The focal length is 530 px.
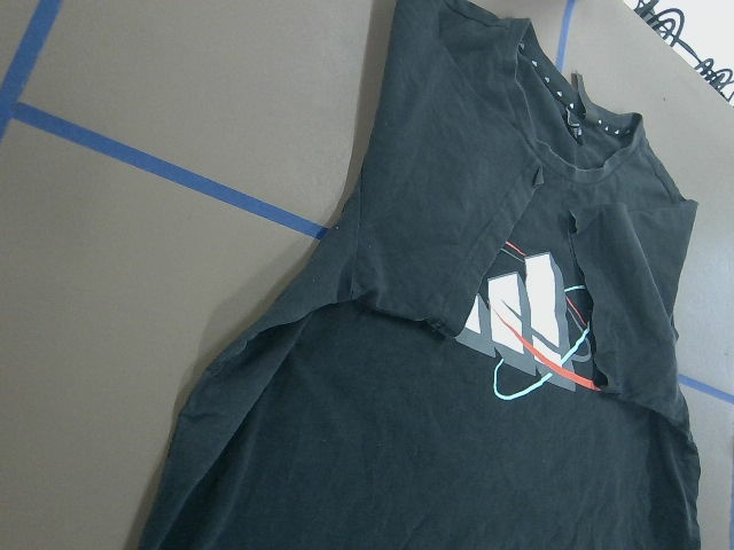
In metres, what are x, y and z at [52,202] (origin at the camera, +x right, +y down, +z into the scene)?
(-0.167, -0.040, 0.282)

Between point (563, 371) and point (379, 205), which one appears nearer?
point (379, 205)

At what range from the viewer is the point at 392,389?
1.257 ft

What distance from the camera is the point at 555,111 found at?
1.668ft

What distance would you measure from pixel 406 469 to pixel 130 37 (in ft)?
1.092

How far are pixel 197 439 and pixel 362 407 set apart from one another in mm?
114

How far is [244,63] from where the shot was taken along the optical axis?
0.349 metres

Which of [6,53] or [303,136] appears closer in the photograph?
[6,53]

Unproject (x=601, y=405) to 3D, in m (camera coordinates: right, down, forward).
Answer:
(0.224, 0.122, 0.511)

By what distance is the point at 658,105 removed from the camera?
62.9 centimetres

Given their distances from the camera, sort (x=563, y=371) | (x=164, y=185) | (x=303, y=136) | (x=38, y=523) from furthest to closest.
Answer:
(x=563, y=371) > (x=303, y=136) > (x=164, y=185) > (x=38, y=523)

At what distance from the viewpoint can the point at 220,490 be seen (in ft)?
1.018

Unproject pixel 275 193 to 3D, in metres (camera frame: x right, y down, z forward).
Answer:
(-0.061, -0.056, 0.352)

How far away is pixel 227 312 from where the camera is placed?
0.327 meters

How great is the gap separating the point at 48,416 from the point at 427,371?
0.245 m

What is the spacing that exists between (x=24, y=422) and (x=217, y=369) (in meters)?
0.097

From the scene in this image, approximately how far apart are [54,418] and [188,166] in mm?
157

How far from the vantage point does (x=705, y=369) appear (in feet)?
2.058

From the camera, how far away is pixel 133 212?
303mm

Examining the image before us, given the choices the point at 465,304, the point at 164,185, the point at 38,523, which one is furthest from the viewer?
the point at 465,304

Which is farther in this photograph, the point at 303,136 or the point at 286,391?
the point at 303,136

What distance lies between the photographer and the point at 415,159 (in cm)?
41.3

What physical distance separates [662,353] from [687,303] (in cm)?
13.7
